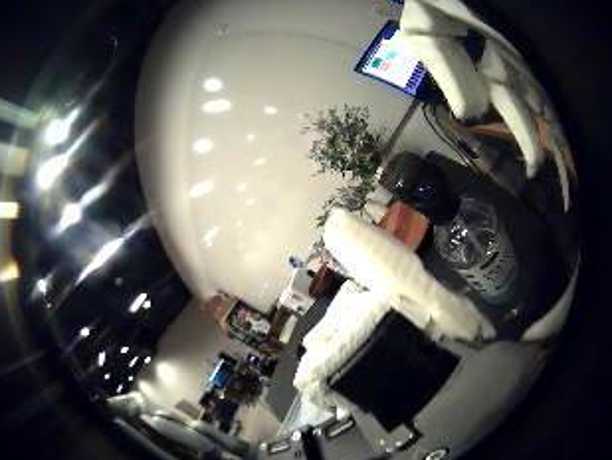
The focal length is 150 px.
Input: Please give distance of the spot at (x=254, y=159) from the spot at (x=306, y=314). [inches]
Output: Approx. 39.5 inches.
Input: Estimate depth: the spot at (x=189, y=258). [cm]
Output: Approx. 240.1 centimeters.
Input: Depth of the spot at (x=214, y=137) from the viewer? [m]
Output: Approx. 0.838 meters.
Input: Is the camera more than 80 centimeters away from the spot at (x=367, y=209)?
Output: No.
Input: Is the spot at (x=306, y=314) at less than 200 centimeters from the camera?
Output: Yes.
